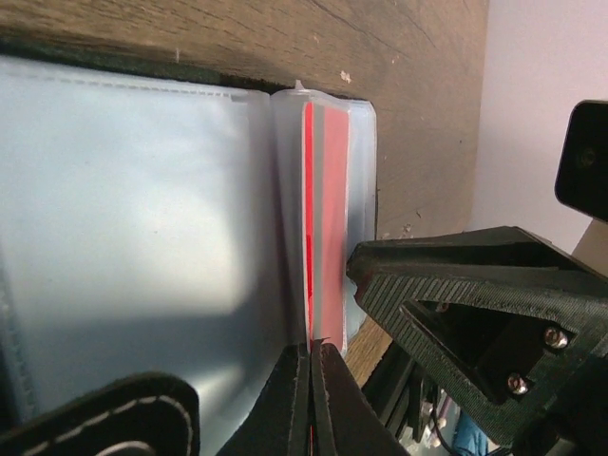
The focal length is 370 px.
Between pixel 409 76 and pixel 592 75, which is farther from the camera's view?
pixel 592 75

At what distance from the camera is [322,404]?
63 millimetres

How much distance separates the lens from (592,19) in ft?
1.608

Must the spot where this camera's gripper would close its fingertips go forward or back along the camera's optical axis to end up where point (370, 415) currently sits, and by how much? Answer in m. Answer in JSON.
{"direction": "back", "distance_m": 0.036}

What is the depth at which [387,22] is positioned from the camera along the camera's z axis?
17.8 cm

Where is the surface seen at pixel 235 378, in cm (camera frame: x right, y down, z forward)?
(-1.8, 3.6, 9.2)

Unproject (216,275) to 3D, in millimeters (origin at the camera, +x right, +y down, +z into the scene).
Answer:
(-20, 10, 82)

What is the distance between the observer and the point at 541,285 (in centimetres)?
11.5

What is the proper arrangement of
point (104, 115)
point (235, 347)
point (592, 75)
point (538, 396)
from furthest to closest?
point (592, 75) > point (538, 396) > point (235, 347) > point (104, 115)

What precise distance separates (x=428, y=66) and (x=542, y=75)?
388 mm

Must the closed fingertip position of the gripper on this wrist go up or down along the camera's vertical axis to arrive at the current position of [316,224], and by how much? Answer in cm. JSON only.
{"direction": "up", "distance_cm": 3.7}

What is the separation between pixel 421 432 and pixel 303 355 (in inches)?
11.78

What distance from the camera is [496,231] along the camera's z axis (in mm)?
159

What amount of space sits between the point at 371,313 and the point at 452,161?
0.295 meters

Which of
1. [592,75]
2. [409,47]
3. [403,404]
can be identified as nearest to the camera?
[409,47]

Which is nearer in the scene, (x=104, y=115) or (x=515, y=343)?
(x=104, y=115)

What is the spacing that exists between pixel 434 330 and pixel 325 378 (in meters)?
0.075

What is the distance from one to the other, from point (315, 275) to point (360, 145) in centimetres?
6.0

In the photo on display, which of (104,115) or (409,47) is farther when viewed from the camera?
(409,47)

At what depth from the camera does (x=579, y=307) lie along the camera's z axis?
0.111 meters

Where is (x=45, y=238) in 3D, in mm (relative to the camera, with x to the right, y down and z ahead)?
(-36, 1, 50)

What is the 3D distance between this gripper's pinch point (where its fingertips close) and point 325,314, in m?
0.022

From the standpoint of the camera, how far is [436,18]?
0.852ft

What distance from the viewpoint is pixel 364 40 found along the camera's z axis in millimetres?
157

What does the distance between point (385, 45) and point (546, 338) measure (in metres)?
0.145

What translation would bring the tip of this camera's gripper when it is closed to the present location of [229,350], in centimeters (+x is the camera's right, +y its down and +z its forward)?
(-1.9, -0.6, -0.6)

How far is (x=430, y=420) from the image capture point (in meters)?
0.354
